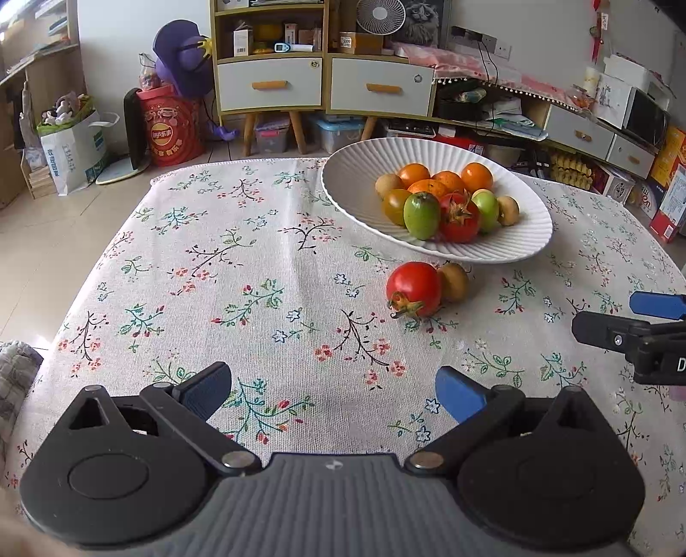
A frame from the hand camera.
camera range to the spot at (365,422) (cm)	16.0
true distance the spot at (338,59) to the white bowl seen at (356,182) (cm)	89.0
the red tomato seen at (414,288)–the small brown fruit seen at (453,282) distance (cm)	3.6
